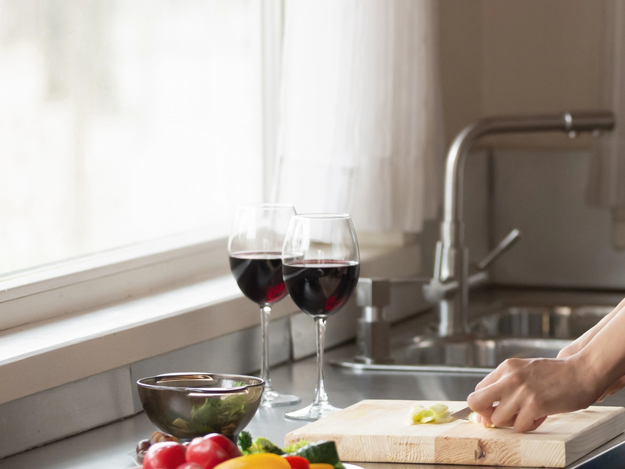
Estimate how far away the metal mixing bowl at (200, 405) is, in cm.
355.9
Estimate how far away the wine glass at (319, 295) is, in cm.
383.6
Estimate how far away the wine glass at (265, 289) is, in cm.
386.6
